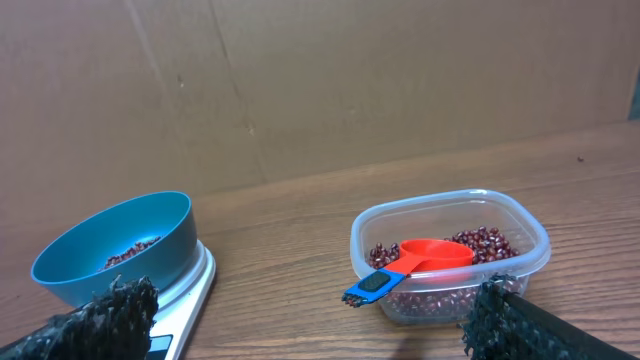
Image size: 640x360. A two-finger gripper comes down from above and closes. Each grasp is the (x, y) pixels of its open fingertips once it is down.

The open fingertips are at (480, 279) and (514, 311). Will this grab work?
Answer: Yes

